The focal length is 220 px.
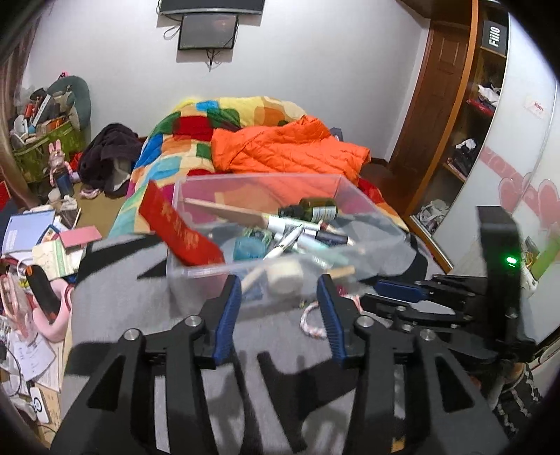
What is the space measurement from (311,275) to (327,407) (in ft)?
0.433

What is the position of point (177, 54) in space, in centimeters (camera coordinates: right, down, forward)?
(-74.4, -124.2, 104.8)

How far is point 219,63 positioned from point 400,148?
2065mm

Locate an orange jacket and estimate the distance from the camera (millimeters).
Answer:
[291, 147], 611 millimeters

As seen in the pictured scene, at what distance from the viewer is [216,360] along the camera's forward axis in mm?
62

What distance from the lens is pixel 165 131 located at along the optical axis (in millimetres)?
668

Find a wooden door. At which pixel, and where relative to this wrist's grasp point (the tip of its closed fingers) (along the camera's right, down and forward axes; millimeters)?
(434, 105), offset (1559, -1252, 1365)

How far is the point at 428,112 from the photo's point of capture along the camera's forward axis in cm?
159.3

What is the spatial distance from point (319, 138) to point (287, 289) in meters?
0.646

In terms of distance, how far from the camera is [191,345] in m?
0.062

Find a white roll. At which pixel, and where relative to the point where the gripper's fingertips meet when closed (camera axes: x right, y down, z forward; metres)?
(285, 275), offset (0.005, 0.010, 0.062)

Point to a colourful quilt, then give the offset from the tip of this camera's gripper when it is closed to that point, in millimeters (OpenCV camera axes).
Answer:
(210, 119), offset (-273, -453, 610)

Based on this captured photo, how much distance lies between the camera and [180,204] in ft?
0.775

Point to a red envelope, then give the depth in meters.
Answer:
(179, 228), 0.179 meters

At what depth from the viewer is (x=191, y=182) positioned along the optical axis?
10.34 inches

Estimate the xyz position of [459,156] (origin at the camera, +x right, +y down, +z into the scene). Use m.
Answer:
(1.275, -0.494, 1.073)

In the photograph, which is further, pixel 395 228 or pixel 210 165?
pixel 210 165

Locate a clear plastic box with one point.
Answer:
(196, 271)

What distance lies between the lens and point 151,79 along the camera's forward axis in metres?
1.102

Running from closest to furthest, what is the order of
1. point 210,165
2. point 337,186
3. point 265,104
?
1. point 337,186
2. point 210,165
3. point 265,104

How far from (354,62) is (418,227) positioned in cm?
154.1

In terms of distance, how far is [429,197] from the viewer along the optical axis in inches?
54.21

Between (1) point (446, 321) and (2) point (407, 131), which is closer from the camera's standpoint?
(1) point (446, 321)
